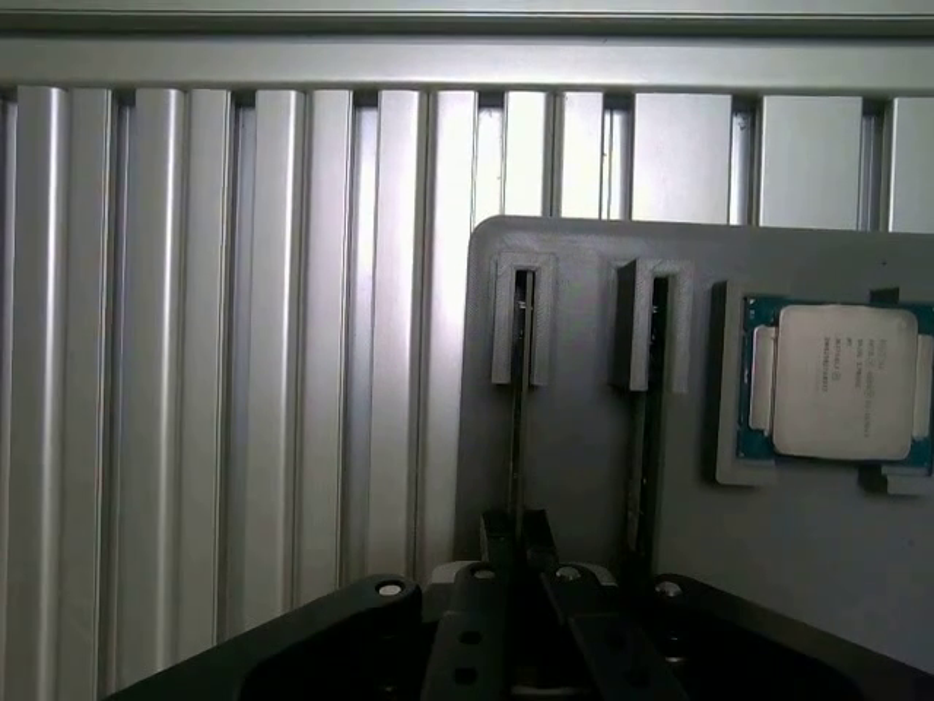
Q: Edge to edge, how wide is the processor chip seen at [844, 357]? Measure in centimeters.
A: 3.8 cm
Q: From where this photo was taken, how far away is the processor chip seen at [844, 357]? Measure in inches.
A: 6.1 in
